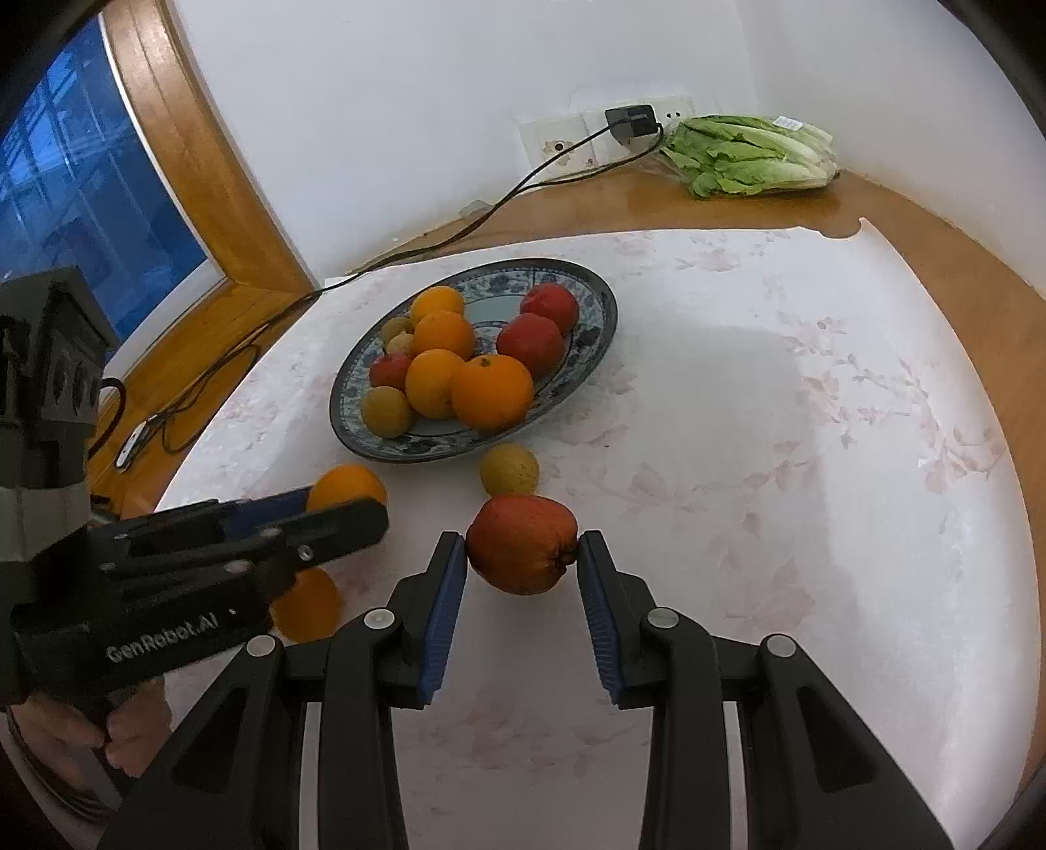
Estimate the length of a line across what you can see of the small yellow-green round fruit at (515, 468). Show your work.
True span ≈ 2.4 cm
Opposite edges: (479, 472), (539, 467)
Apparent span = √((539 - 479)² + (472 - 467)²) = 60 px
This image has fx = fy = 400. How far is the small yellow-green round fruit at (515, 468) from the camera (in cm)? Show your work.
Distance from the camera = focal length × true span / apparent span = 400 × 2.4 / 60 = 16.0 cm
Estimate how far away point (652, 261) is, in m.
0.255
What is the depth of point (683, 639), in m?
0.069
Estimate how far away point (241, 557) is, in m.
0.091
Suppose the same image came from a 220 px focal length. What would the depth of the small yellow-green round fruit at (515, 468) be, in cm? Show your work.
Distance from the camera = focal length × true span / apparent span = 220 × 2.4 / 60 = 8.8 cm
